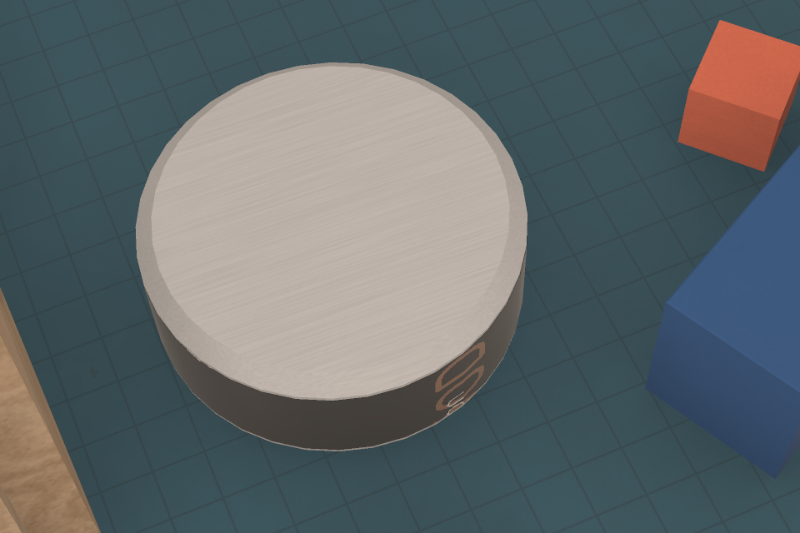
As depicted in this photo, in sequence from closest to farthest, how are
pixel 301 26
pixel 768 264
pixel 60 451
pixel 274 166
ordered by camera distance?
pixel 60 451 → pixel 768 264 → pixel 274 166 → pixel 301 26

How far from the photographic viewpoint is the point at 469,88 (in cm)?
42.0

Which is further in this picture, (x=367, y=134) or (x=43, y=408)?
(x=367, y=134)

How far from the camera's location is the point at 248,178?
0.367 meters

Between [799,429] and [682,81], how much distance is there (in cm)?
10.8

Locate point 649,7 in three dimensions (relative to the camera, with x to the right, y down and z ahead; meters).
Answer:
(0.064, -0.066, 0.431)

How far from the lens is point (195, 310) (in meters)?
0.351

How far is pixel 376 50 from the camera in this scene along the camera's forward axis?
0.426 metres

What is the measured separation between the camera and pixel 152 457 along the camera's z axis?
0.373m

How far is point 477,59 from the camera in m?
0.424

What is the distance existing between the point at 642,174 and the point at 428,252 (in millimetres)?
75

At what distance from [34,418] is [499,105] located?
16.6 centimetres

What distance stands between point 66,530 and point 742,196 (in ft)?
0.580

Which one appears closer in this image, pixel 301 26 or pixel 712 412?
pixel 712 412

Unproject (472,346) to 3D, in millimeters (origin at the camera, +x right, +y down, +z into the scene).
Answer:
(15, 17, 351)

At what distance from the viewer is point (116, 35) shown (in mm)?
431

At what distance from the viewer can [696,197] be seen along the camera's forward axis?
15.85 inches
